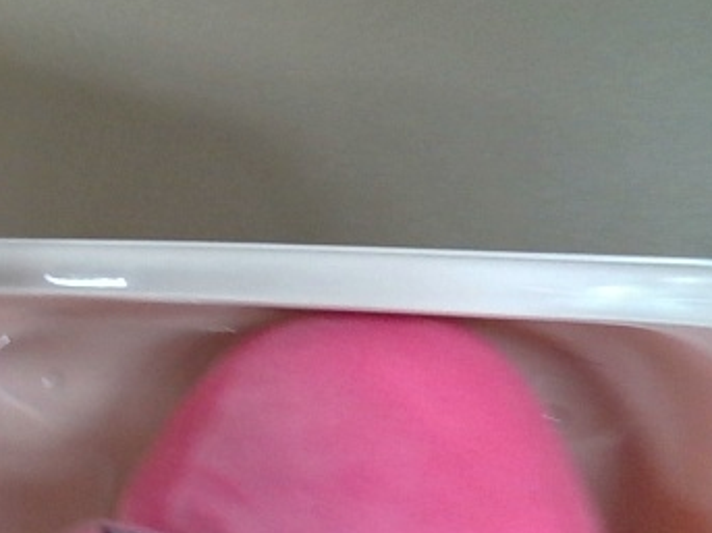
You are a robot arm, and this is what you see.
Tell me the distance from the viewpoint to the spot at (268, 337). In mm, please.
228 mm.
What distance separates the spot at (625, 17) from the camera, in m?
0.308 m.
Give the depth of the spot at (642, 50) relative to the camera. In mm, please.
308 mm.
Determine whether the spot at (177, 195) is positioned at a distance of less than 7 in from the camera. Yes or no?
No.
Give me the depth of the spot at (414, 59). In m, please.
0.315 m.
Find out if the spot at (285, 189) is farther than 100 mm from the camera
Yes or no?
Yes.
